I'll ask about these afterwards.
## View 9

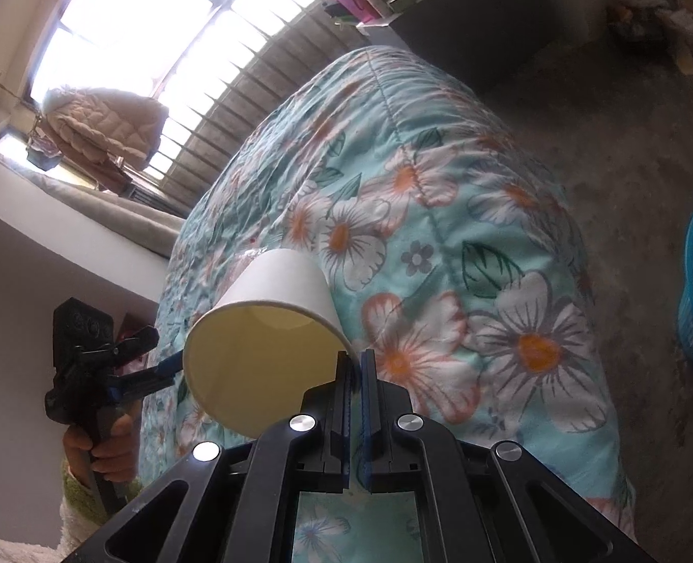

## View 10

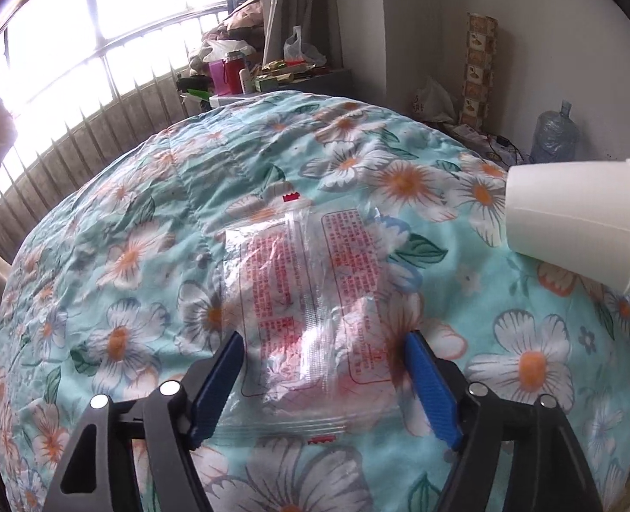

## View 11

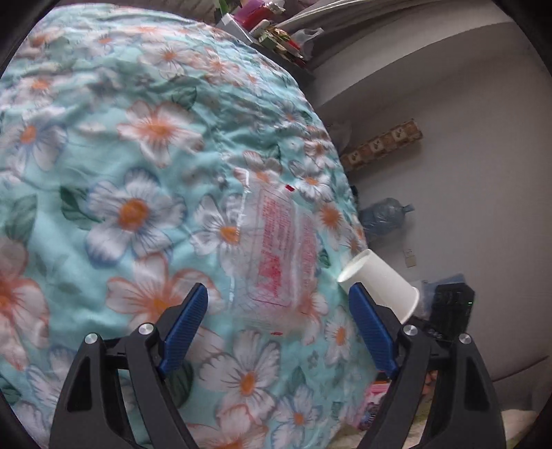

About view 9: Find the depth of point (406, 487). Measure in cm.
6.7 cm

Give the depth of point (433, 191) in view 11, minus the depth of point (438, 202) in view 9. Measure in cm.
116.8 cm

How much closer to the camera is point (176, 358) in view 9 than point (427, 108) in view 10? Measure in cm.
89.0 cm

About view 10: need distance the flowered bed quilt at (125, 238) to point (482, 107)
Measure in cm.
159.6 cm

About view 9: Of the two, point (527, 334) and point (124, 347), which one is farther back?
point (124, 347)

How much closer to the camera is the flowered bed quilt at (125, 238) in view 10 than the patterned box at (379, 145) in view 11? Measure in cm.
113.8 cm

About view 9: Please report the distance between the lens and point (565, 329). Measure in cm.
9.9 cm

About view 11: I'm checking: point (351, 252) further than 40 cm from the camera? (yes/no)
no

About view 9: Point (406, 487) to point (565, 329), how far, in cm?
8.4 cm

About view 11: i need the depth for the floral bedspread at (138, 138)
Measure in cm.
11.4 cm

